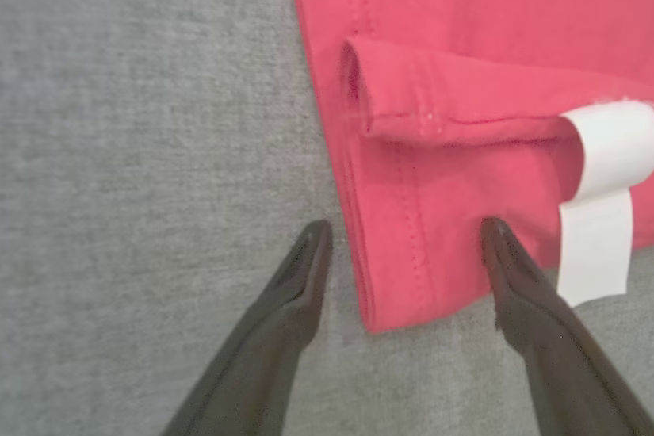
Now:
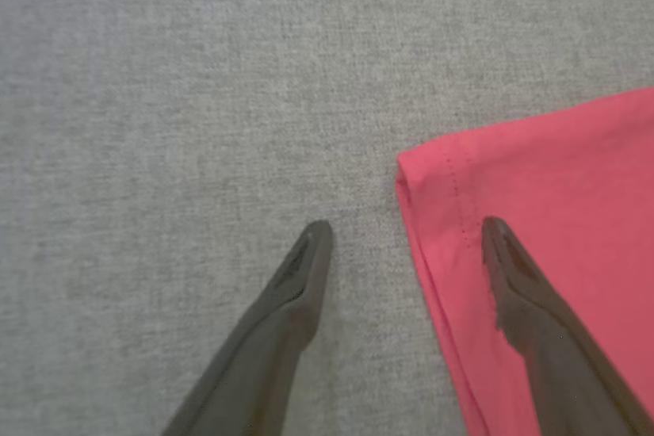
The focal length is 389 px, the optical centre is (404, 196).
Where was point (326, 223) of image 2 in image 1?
moved
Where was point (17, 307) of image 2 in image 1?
out of view
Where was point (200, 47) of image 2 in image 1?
out of view
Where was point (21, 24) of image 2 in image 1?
out of view
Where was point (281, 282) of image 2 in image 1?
on the gripper
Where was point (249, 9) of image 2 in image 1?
out of view
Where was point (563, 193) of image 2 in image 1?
out of view
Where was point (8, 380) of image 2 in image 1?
out of view
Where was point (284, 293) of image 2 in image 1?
on the gripper
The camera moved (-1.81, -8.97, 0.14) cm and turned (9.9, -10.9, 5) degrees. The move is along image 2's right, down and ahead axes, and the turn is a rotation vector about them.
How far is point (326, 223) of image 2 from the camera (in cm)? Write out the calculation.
Same point in image 1: it moved, so can't triangulate
Estimated depth ~ 9.7 cm
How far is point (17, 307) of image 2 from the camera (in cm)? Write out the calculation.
Same point in image 1: out of view, so can't triangulate
Estimated depth ~ 8.6 cm
